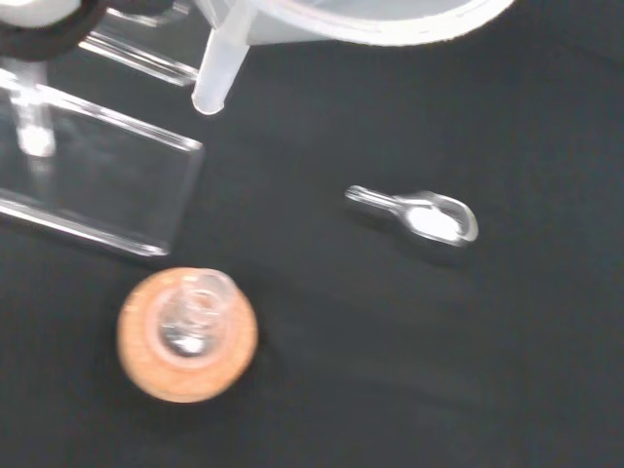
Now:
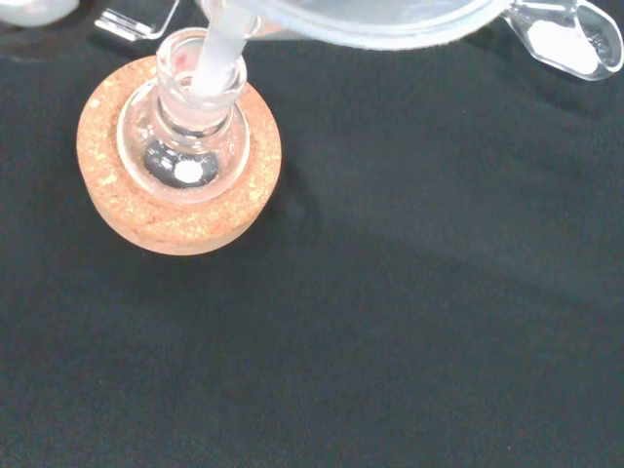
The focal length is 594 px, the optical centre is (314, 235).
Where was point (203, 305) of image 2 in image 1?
[208, 437]
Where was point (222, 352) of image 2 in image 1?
out of view
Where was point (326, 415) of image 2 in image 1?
out of view
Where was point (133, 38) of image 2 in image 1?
[147, 255]
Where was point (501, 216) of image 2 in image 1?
[407, 347]
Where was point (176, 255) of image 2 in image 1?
[191, 402]
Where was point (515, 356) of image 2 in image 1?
[428, 447]
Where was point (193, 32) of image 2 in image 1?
[204, 272]
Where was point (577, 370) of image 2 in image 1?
[473, 453]
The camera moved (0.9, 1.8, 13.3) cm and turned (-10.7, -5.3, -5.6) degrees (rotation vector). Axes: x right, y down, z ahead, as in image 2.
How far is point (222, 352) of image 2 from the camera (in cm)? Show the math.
Match in image 1: out of view, so can't triangulate
Depth ≈ 24.8 cm
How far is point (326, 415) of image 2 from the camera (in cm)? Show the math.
Match in image 1: out of view, so can't triangulate
Depth ≈ 25.4 cm
